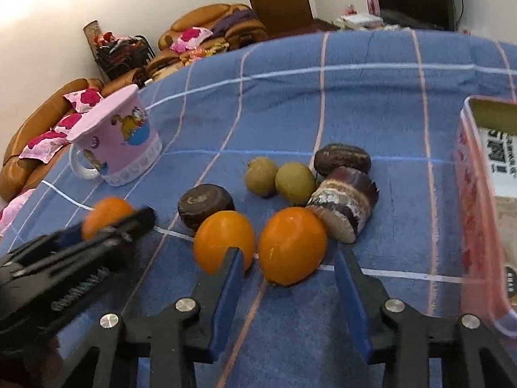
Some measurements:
**Is the smaller orange @ column 292, row 245 too wide to be grasped by fingers that can open only to 60mm?**
no

**Going from the large orange @ column 105, row 214 to the smaller orange @ column 292, row 245, what are the camera-frame left/right, up/down and forward/back distances?**
122mm to the right, then 10mm down, then 20mm back

**Which horizontal direction in the frame leads the pink tin @ column 477, row 235 to the purple-skinned cut chunk?**
left

